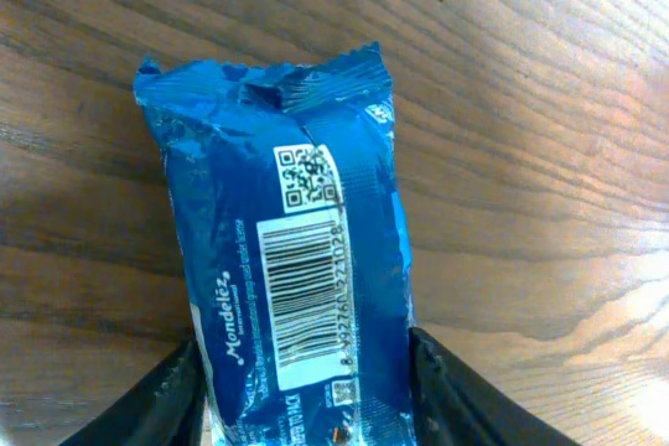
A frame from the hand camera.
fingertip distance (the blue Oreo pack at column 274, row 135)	5.6 cm.
